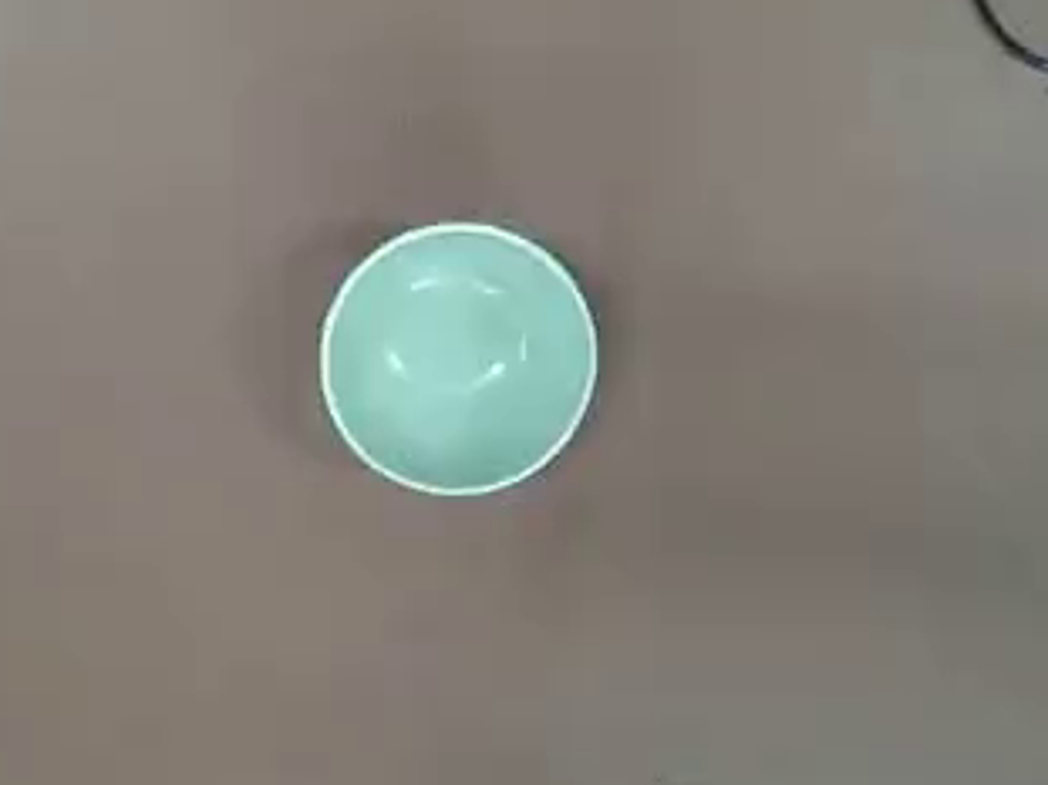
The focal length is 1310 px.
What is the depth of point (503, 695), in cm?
65.9
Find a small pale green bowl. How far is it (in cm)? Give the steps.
Position in the image: (459, 341)
Edge pixels: (321, 358), (594, 358)
Size in the image = 594 - 321 = 273 px
Physical size ~ 12.1 cm
Depth = focal length * physical size / size in the image = 1310 * 12.1 / 273 = 58.1 cm
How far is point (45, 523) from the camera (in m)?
0.642
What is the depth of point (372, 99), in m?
0.604
